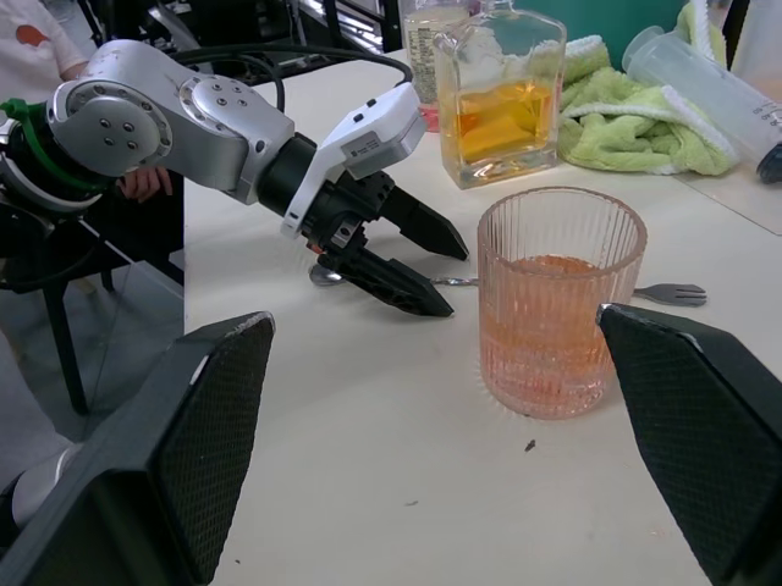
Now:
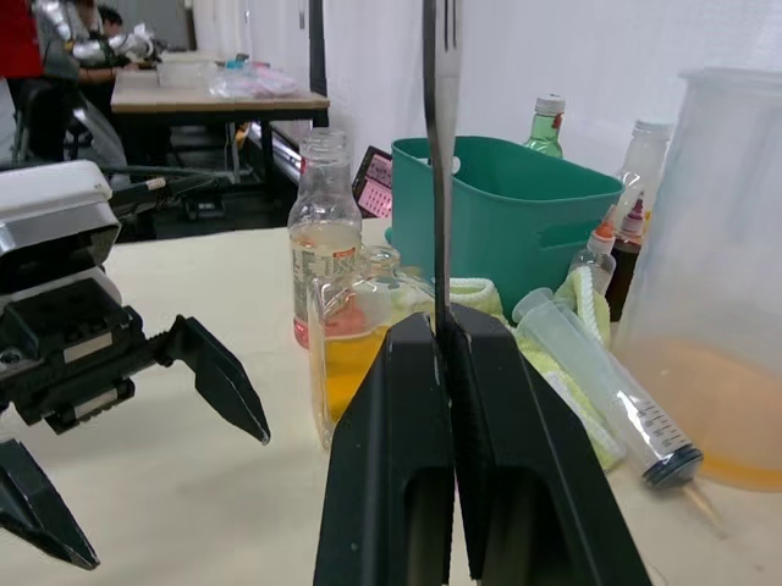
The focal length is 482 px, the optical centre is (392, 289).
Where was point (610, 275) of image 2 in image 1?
[726, 10]
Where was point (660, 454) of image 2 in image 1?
[780, 142]
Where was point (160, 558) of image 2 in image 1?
hidden
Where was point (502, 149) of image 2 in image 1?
out of view
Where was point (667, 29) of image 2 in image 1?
out of view
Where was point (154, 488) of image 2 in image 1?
hidden
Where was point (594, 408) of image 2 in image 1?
[710, 120]
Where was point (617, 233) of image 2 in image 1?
out of view
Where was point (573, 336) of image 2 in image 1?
[687, 63]
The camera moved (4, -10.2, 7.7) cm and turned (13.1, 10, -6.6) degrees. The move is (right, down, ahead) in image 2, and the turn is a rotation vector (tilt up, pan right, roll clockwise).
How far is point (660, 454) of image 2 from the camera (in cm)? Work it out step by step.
Same point in image 1: (780, 142)
Lens distortion: small
With the camera's turn undone = (780, 142) rotated by (-13.1, -10, 6.6) degrees = (655, 300)
Parallax in y = 300 − 454 = -154 px
Pixels from centre = 300 − 289 = 11 px
Depth = (focal length × move down − pixels from centre × move ahead) / parallax = (482 × (-10.2) − 11 × 7.7) / (-154) = (-4916.4 − 84.7) / (-154) = -5001.1 / (-154) = 32.5 cm
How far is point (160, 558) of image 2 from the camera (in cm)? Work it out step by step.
Same point in image 1: hidden, so can't triangulate
Depth ≈ 26.4 cm
